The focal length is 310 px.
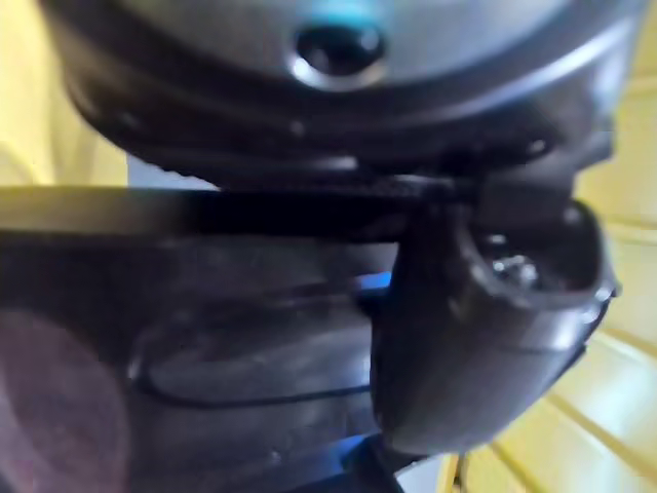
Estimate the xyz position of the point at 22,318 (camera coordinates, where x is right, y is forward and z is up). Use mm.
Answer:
(-68, 64, -12)

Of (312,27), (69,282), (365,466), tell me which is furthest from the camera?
(365,466)

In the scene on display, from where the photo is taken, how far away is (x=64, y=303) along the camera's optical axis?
0.066 m

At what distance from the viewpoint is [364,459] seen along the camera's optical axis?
0.341ft

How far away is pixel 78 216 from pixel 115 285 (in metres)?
0.017

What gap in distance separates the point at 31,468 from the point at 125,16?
107 millimetres

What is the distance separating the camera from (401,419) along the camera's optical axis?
73 millimetres

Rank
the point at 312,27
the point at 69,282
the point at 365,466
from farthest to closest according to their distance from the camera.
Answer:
the point at 365,466
the point at 69,282
the point at 312,27

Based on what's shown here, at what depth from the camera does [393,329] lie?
0.069 meters

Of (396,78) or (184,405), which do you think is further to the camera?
(184,405)

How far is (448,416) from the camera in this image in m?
0.067

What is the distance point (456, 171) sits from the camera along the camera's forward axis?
56 millimetres

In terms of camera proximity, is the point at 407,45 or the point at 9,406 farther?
the point at 9,406

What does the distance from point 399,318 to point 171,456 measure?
0.251 feet

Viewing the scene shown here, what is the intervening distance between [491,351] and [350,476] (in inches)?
3.15

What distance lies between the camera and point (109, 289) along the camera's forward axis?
0.066 meters

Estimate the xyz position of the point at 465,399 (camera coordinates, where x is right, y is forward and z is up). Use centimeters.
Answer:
(2.5, 6.2, -2.8)

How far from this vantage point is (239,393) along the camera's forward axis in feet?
0.272

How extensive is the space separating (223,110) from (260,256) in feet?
0.099

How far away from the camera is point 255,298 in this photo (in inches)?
2.88

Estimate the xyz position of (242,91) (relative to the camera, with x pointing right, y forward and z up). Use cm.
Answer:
(-1.5, 4.7, 2.6)

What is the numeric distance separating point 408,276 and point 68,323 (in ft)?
0.245
